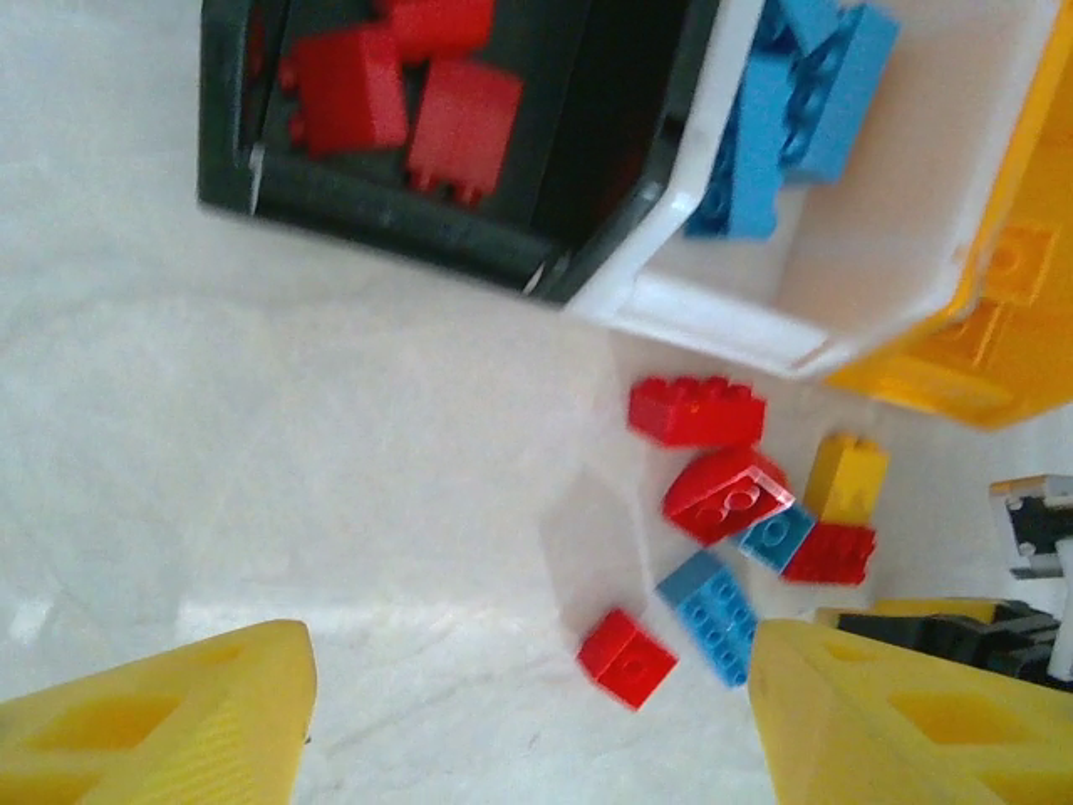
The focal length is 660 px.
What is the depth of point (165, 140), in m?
0.208
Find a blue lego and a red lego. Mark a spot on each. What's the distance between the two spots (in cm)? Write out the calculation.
Blue lego: pixel (701, 591), depth ≈ 30.2 cm
Red lego: pixel (624, 661), depth ≈ 29.3 cm
Difference across the image ≈ 4.7 cm
Depth difference = 30.2 - 29.3 = 0.9 cm
Straight-line distance = √(difference across the image² + depth difference²) = √(4.7² + 0.9²) = 4.8 cm
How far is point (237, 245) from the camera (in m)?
0.222
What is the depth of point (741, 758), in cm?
36.6
